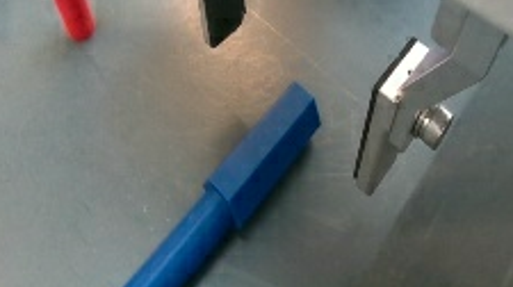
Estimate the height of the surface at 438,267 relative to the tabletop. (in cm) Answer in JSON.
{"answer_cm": 3.0}
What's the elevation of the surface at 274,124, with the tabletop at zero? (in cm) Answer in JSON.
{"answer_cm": 2.0}
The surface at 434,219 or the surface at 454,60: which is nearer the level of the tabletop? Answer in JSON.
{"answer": "surface at 434,219"}
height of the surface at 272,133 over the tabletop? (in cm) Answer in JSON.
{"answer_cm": 2.0}
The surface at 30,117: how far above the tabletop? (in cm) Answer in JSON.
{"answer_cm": 0.0}
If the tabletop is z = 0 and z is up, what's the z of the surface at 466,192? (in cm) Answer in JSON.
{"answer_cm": 2.7}
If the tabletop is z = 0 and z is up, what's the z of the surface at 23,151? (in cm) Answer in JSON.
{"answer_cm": 0.0}
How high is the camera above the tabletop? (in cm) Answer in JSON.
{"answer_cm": 14.2}
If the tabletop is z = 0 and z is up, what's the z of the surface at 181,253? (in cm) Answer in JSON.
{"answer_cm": 1.5}
